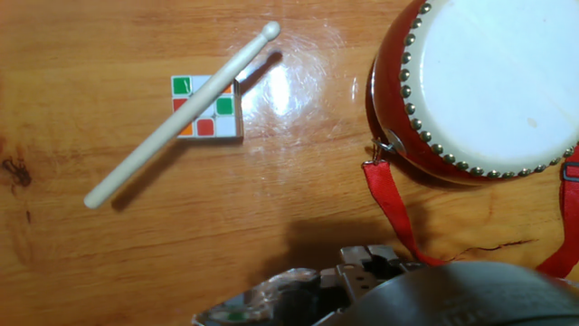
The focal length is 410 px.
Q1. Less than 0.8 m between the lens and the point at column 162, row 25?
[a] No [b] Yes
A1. b

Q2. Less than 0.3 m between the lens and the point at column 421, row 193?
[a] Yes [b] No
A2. b

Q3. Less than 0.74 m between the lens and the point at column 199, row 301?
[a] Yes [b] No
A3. a

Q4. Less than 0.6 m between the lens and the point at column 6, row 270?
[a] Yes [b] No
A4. a

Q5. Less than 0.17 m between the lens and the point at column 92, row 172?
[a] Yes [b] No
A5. b

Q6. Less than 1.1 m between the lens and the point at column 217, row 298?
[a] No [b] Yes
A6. b

